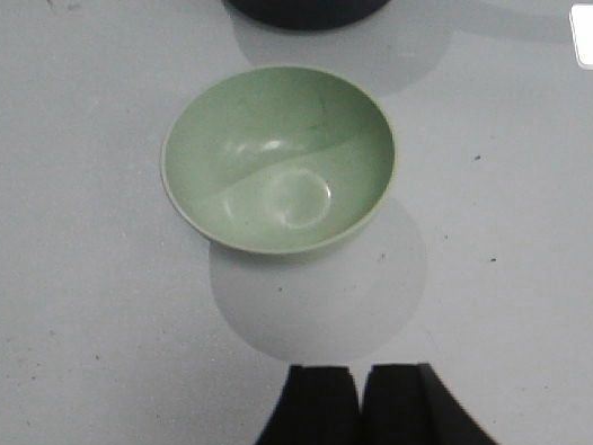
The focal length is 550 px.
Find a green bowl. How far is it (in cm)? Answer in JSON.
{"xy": [279, 158], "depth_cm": 38.6}
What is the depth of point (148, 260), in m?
0.346
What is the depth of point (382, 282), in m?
0.343
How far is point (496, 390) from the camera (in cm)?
31.5
